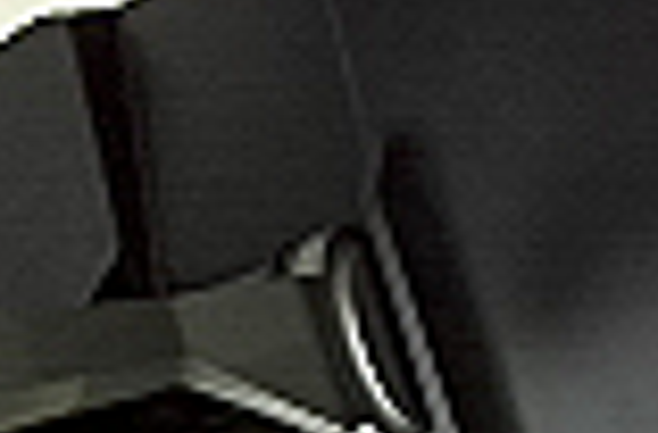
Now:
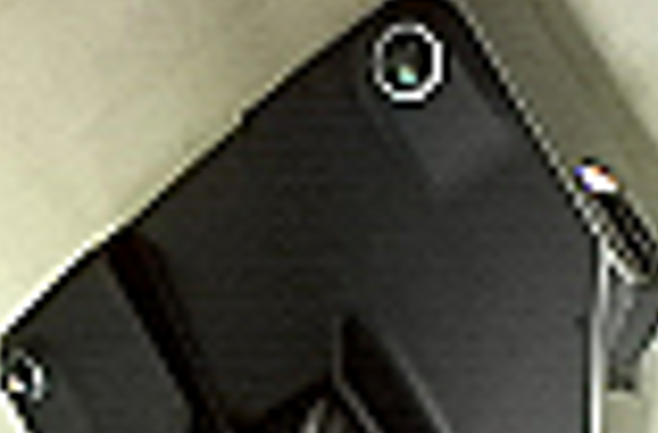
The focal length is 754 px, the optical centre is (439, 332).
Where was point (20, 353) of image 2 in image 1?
out of view
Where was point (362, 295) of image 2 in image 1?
[424, 111]
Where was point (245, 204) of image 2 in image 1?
out of view
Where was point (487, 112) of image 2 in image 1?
out of view
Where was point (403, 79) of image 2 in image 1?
out of view
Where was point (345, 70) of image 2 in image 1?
out of view
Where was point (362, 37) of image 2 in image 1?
out of view
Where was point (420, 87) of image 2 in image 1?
out of view
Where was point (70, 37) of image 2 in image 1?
out of view
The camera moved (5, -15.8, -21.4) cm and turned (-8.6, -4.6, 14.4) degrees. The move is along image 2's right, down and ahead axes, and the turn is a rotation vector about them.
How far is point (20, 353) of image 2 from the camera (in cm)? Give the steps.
In image 1: out of view, so can't triangulate
Depth by eye: about 79.2 cm
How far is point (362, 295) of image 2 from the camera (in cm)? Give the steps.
In image 1: (424, 111)
Lens distortion: small
Corrected for the turn = (424, 111) rotated by (8.6, 4.6, -14.4) degrees = (413, -13)
Disparity in y = -13 - 295 = -308 px
Pixels from centre = -13 - 332 = -345 px
Depth = (focal length * move down - pixels from centre * move ahead) / disparity = (754 * (-15.8) - (-345) * (-21.4)) / (-308) = (-11913.2 - 7383) / (-308) = -19296.2 / (-308) = 62.7 cm
